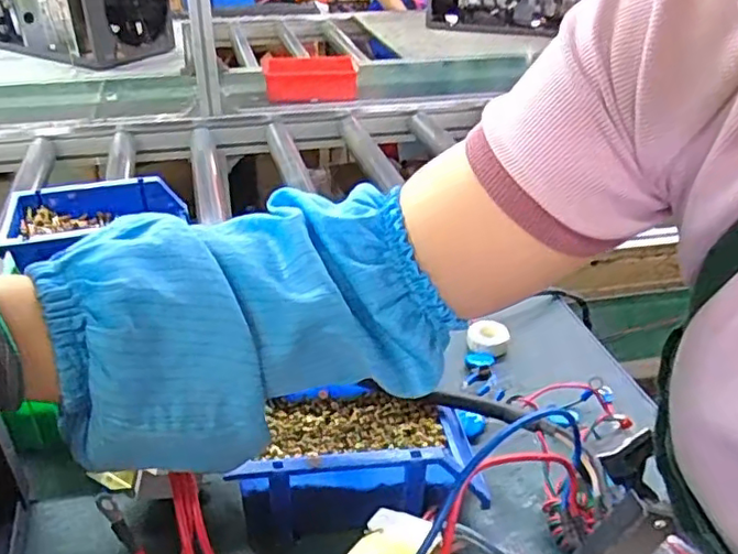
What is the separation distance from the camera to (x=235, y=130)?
4.268ft

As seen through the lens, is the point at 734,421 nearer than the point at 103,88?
Yes

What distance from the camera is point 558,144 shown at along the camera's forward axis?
0.292 meters

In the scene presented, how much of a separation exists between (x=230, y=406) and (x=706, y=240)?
0.696 feet

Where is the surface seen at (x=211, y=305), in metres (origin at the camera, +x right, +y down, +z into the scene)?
(-0.068, 0.012, 0.272)

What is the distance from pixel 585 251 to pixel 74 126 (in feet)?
3.805

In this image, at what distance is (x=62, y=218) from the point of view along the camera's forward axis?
0.605 meters

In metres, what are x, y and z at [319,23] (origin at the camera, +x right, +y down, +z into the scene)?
(-0.163, -0.795, 2.102)

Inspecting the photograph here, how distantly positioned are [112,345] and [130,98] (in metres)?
1.254

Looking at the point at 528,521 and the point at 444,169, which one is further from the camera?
the point at 528,521

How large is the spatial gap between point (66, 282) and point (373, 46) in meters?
1.855

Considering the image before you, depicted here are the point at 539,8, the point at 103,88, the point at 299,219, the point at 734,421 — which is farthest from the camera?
the point at 539,8

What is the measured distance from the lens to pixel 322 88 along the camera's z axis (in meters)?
1.353

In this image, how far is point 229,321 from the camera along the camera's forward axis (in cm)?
27.5

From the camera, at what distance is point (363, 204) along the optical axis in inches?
12.83

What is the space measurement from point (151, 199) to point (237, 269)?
38.4 centimetres

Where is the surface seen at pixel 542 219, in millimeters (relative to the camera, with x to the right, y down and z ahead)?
(78, -25, 300)

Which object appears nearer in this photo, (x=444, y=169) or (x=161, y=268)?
(x=161, y=268)

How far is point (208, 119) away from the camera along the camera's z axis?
127.9 cm

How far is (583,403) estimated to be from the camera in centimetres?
56.6

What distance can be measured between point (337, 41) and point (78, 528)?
75.50 inches

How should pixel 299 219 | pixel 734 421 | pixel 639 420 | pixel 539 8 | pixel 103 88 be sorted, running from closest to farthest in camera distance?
pixel 734 421 → pixel 299 219 → pixel 639 420 → pixel 103 88 → pixel 539 8

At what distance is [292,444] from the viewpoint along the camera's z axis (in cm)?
45.3
